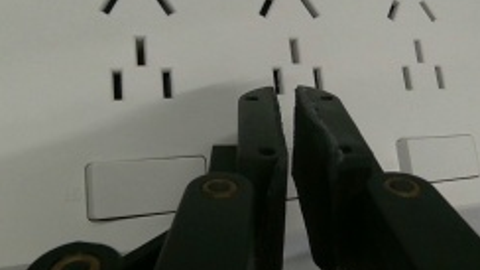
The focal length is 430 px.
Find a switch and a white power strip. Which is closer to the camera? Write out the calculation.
Switch: at (437, 158), depth ≈ 13.0 cm
White power strip: at (109, 36), depth ≈ 10.9 cm
Compare the depths: 10.9 < 13.0
Closer: white power strip
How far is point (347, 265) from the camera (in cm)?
7.8
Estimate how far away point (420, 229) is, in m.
0.062
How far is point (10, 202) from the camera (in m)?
0.096
